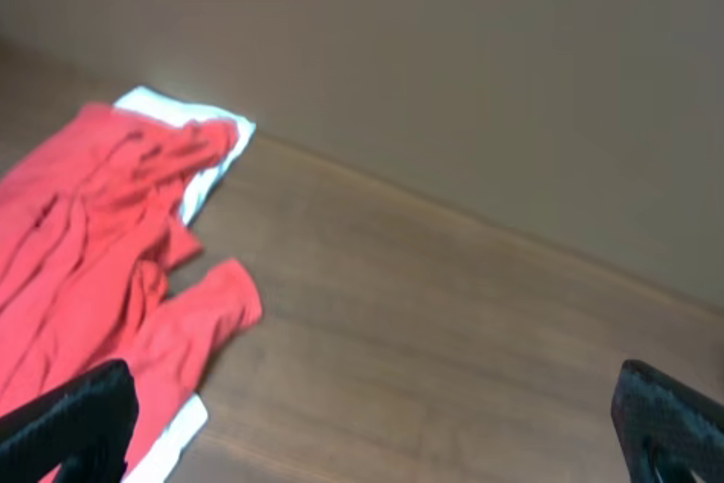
1. Depth of the red garment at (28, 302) from the viewer? Reply in plain English.
39.4 cm from the camera.
2. The red garment: left or right of the hand? Reply in plain English.
left
